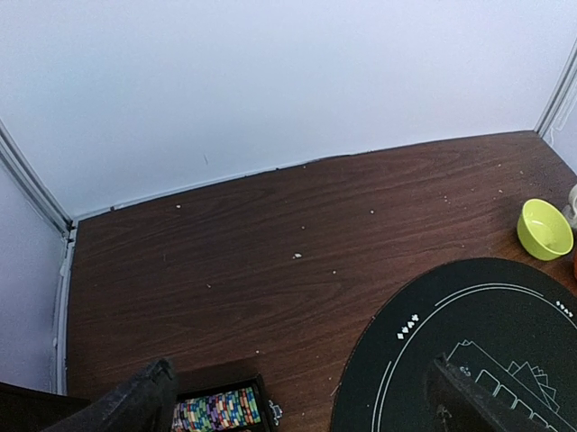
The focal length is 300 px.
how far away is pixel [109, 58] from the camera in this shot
It's roughly 11.9 in from the lens.
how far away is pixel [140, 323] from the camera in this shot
It's roughly 13.7 in from the lens.
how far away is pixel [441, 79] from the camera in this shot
It's roughly 18.4 in from the lens.
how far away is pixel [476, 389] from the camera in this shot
It's roughly 2.6 in from the lens.
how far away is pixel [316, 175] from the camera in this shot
It's roughly 20.0 in from the lens.
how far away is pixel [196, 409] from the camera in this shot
It's roughly 10.0 in from the lens.
